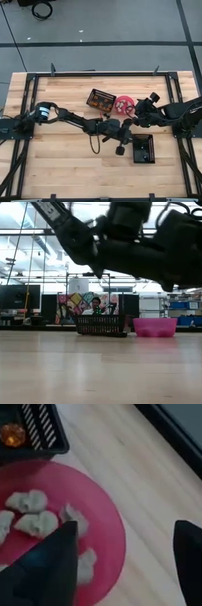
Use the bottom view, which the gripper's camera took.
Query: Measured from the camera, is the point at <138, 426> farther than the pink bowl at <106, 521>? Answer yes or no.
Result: Yes.
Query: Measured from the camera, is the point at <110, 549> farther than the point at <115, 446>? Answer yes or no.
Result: No.
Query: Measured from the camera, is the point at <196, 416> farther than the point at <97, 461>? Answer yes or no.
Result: Yes.
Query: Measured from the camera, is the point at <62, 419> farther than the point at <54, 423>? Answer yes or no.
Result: Yes.
